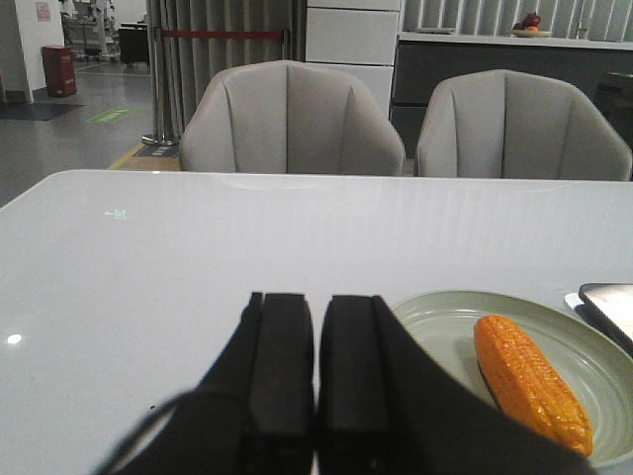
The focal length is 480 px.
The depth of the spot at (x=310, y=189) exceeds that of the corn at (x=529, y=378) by 488 mm.
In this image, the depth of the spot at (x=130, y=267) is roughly 538 mm.
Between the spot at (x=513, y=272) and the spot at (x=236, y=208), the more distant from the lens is the spot at (x=236, y=208).
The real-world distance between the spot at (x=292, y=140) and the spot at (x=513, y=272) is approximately 700 mm.
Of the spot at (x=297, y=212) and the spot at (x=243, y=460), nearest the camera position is the spot at (x=243, y=460).
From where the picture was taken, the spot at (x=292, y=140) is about 1151 mm away.
